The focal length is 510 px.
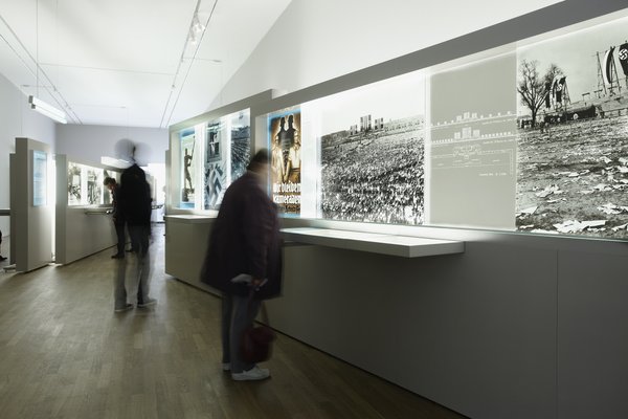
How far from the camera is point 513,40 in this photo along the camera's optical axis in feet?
8.88

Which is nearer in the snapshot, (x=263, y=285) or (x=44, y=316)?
(x=263, y=285)

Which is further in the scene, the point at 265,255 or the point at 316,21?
the point at 316,21

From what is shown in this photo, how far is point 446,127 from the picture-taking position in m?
3.19

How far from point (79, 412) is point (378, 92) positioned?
9.50 feet

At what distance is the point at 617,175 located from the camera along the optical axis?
2.36 m

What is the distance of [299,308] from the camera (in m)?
4.55

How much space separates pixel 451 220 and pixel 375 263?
0.74 meters

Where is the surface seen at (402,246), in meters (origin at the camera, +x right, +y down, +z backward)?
(0.49, 0.21, -2.81)

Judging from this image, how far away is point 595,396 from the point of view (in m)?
2.39

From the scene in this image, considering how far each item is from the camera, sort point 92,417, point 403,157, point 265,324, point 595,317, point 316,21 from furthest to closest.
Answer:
point 316,21 > point 265,324 > point 403,157 > point 92,417 > point 595,317

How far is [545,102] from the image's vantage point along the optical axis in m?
2.66

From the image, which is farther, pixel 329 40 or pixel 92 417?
pixel 329 40

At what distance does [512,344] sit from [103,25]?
8.12 meters

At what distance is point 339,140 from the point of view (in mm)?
4223

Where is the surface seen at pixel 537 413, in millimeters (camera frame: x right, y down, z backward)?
(1159, 1056, -2623)

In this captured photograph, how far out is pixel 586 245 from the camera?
2.43 meters

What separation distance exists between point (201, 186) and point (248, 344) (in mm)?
4070

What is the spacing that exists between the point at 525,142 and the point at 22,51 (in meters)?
10.8

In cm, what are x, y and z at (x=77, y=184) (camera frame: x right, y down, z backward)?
(-464, -48, -995)

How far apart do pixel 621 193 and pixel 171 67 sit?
33.7ft

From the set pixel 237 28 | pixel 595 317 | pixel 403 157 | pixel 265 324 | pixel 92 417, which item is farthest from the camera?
pixel 237 28

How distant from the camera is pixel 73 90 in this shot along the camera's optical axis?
13625mm
